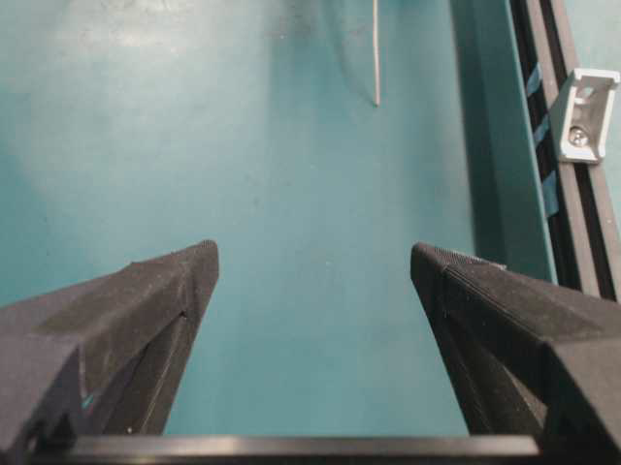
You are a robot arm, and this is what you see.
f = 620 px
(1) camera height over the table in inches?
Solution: 9.7 inches
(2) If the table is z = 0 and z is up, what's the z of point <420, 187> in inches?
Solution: 0.0 inches
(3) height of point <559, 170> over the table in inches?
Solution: 1.4 inches
